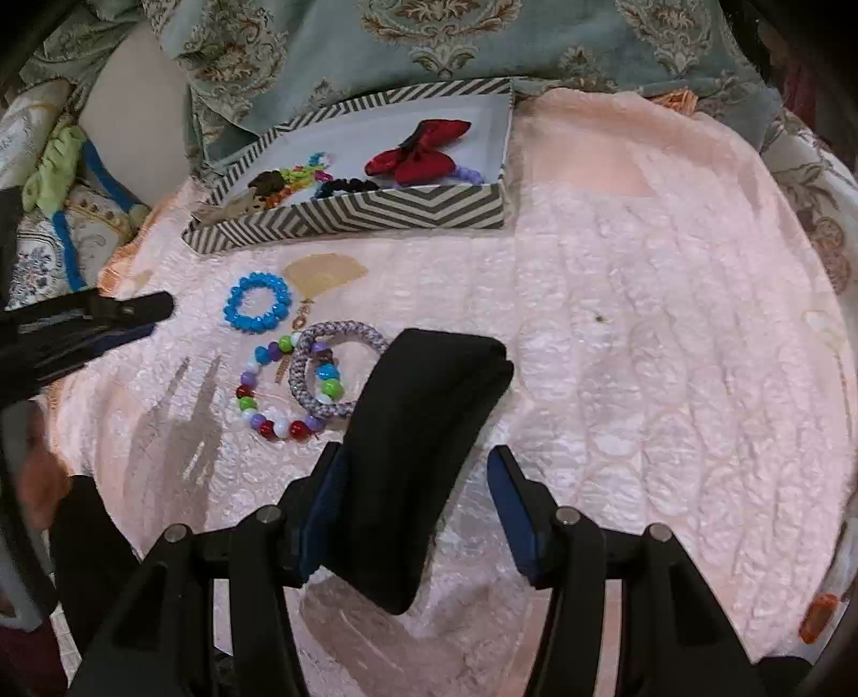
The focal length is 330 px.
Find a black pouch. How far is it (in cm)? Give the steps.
Location: (423, 444)
Edges: (346, 433), (455, 482)
Size in pixels = √((455 - 346)² + (482 - 433)²) = 120 px
Actual size ≈ 4.3 cm
Depth = focal length · actual size / size in pixels = 330 · 4.3 / 120 = 11.8 cm
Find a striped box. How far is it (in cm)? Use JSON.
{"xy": [376, 212], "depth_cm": 20.2}
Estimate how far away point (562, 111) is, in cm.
24.1
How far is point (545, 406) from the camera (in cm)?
12.9
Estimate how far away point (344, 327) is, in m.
0.17
